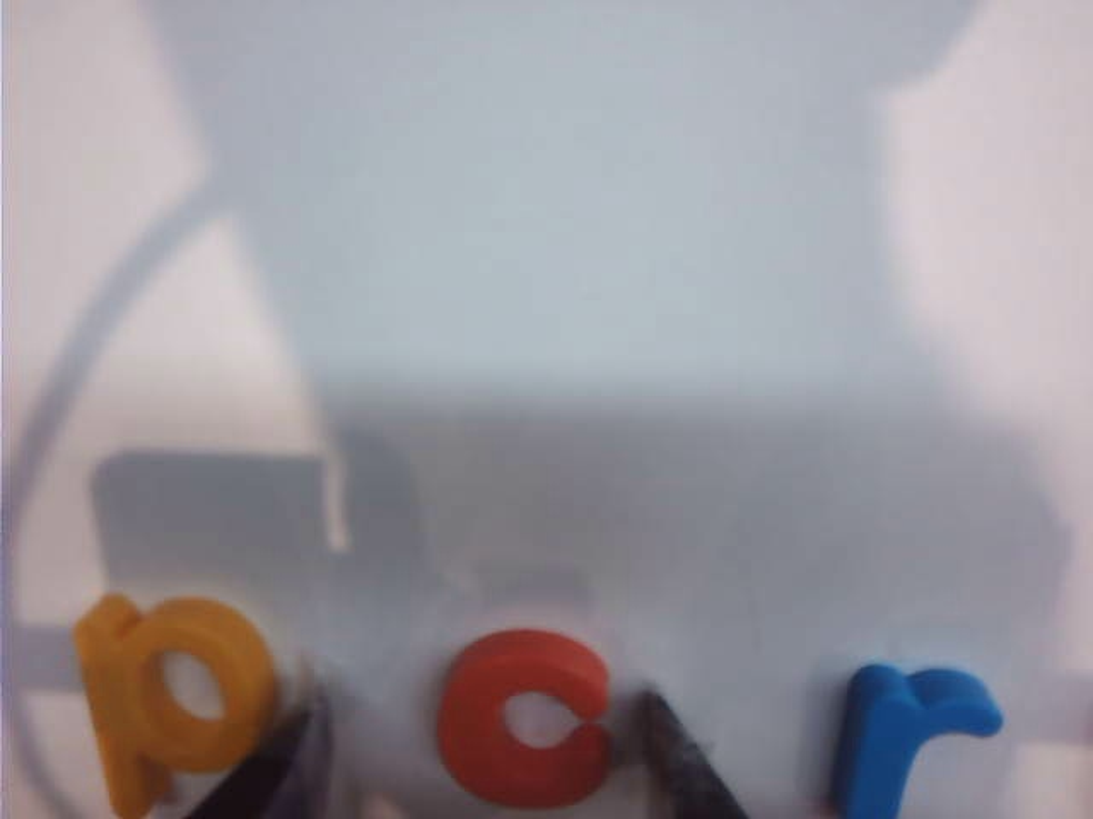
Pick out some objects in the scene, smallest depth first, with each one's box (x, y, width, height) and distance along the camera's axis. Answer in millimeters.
red letter c: [437, 630, 173, 179], 100 mm
yellow letter p: [73, 594, 204, 225], 102 mm

